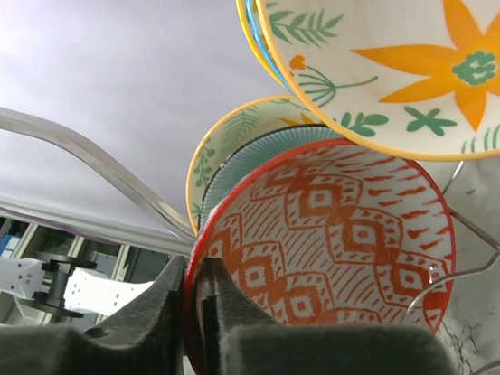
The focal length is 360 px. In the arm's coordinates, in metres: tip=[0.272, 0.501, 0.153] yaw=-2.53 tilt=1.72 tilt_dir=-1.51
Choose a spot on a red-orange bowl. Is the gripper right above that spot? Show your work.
Red-orange bowl: at (328, 245)
Where the gripper would land: (445, 326)
Gap right in the image ~ 0.016 m (as if seen from straight overhead; perspective puts the point's pixel left of the landing spot)
Gap up in the image ~ 0.022 m
Image right, in the arm's axes = (cos(yaw), sin(yaw)) = (cos(-2.53), sin(-2.53)) = (-0.819, -0.574)
Image up, in the arm's axes = (-sin(yaw), cos(yaw)) = (0.574, -0.819)
Move = gap right * image right + gap up * image up = 0.016 * (-0.819, -0.574) + 0.022 * (0.574, -0.819) = (0.000, -0.027) m
Goal = tip + move = (0.272, 0.501) + (0.000, -0.027) = (0.272, 0.474) m
Length of the move = sqrt(0.000**2 + (-0.027)**2) = 0.027 m
Lined up (within 0.02 m)? 0.027 >= 0.02, so no
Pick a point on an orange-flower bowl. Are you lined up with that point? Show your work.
Orange-flower bowl: at (391, 73)
Where the gripper would land: (445, 326)
Gap right in the image ~ 0.095 m (as if seen from straight overhead; perspective puts the point's pixel left of the landing spot)
Gap up in the image ~ 0.013 m
Image right, in the arm's axes = (cos(yaw), sin(yaw)) = (cos(-2.53), sin(-2.53)) = (-0.819, -0.574)
Image up, in the arm's axes = (-sin(yaw), cos(yaw)) = (0.574, -0.819)
Move = gap right * image right + gap up * image up = 0.095 * (-0.819, -0.574) + 0.013 * (0.574, -0.819) = (-0.070, -0.065) m
Goal = tip + move = (0.272, 0.501) + (-0.070, -0.065) = (0.202, 0.436) m
Length of the move = sqrt((-0.070)**2 + (-0.065)**2) = 0.096 m
Lined up (within 0.02 m)? 0.096 >= 0.02, so no
